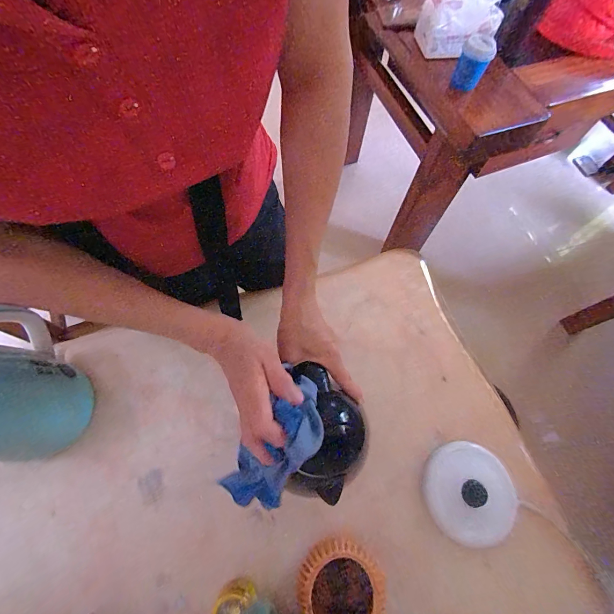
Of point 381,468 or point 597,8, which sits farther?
point 597,8

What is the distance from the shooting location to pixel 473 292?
6.338ft

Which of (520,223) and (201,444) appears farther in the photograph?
(520,223)

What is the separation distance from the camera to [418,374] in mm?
601

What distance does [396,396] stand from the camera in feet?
1.925

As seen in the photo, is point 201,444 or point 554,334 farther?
point 554,334

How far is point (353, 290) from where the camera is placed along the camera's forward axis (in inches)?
26.14

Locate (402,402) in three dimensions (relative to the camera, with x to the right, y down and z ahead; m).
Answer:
(0.168, 0.168, 0.581)

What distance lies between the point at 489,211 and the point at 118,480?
2157 mm

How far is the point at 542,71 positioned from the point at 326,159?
79.3 centimetres

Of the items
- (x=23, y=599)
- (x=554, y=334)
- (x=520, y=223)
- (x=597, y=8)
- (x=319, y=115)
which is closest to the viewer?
(x=319, y=115)

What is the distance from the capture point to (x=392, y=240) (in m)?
1.185

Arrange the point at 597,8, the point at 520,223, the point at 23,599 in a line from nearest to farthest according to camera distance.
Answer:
1. the point at 23,599
2. the point at 597,8
3. the point at 520,223

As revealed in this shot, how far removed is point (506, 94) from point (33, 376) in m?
1.047

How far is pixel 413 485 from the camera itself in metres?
0.515

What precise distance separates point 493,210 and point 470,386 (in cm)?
173.0

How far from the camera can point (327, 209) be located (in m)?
0.338

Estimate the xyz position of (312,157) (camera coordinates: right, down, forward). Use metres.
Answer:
(0.005, -0.145, 0.320)

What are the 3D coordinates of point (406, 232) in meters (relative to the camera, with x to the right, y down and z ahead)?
(0.348, -0.262, 1.152)

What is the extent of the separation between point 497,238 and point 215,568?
2.055 metres

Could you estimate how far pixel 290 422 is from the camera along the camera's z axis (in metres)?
0.312

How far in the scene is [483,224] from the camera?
200.1cm

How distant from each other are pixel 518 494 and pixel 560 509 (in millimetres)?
70
